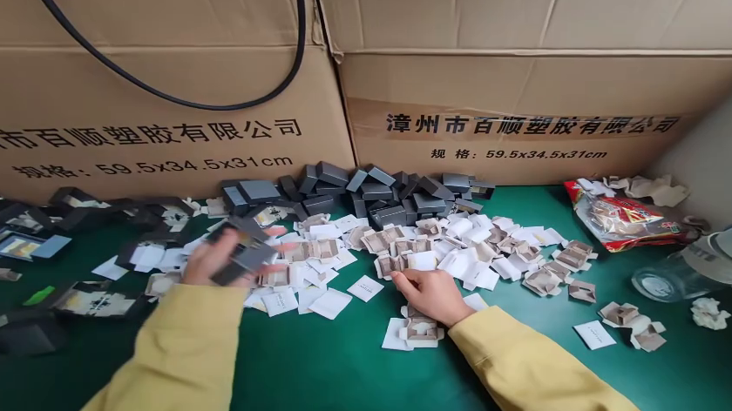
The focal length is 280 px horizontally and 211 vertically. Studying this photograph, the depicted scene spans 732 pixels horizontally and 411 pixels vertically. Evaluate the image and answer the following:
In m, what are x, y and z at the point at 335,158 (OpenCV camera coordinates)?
(-0.049, -0.107, 0.525)

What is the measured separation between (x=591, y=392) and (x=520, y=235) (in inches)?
11.47

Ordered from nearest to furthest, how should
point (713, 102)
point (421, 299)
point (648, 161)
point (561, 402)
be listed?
point (561, 402), point (421, 299), point (713, 102), point (648, 161)

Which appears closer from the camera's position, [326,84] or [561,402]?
[561,402]

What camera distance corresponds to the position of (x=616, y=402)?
0.658 ft

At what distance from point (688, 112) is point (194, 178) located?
82.5 cm

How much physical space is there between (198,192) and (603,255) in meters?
0.74

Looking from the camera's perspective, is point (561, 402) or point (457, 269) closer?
point (561, 402)

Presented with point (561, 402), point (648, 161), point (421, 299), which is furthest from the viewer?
point (648, 161)

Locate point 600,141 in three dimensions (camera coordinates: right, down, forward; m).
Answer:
(0.408, -0.151, 0.442)

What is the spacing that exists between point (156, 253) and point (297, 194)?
0.24 m

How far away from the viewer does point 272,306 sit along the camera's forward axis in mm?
399

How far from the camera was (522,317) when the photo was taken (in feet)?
1.15

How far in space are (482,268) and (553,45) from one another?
1.277 ft

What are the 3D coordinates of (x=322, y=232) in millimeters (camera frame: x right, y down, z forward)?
(-69, 61, 473)

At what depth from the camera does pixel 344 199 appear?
0.56 m

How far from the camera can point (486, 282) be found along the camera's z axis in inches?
14.98

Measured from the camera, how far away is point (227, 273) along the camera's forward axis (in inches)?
11.48

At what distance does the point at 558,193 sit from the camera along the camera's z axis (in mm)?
555

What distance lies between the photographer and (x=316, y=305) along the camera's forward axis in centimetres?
39.5

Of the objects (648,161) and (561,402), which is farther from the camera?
(648,161)

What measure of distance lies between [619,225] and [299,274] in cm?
55.7

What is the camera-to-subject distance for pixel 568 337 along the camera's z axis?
311mm
